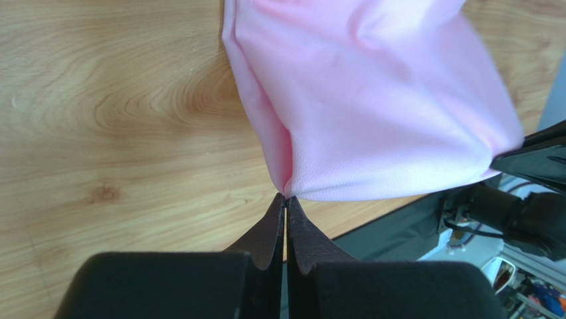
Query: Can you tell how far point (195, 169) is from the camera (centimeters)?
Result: Approximately 20.4 centimeters.
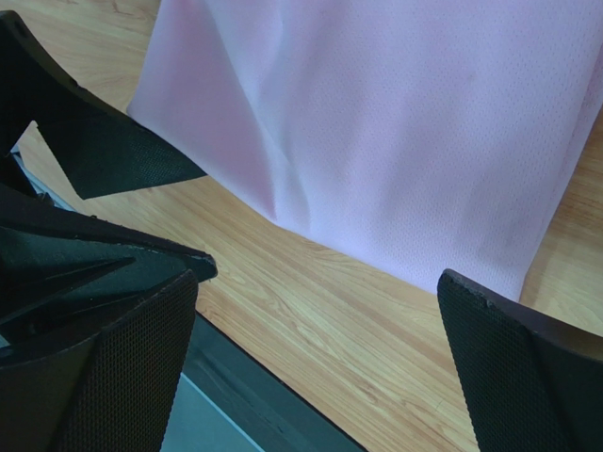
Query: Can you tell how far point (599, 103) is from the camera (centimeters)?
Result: Approximately 12.3 centimeters.
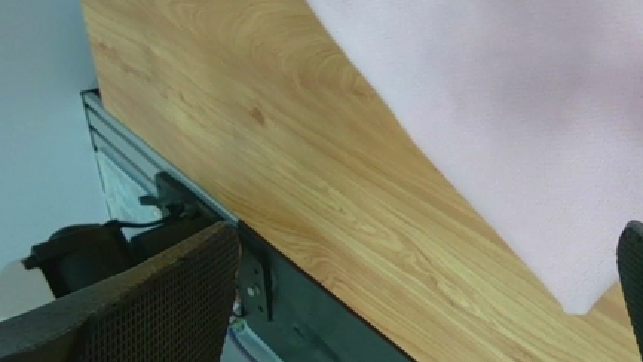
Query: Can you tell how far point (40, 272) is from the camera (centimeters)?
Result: Approximately 52.8 centimeters.
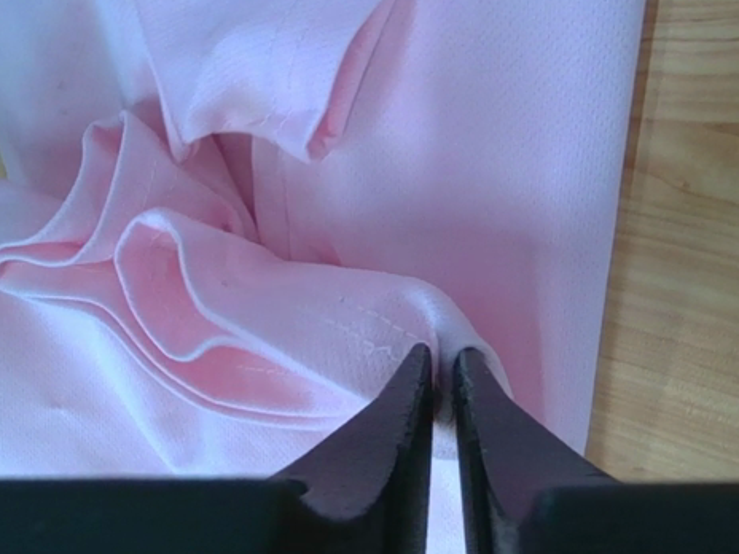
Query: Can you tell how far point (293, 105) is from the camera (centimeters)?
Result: Approximately 17.4 centimeters.
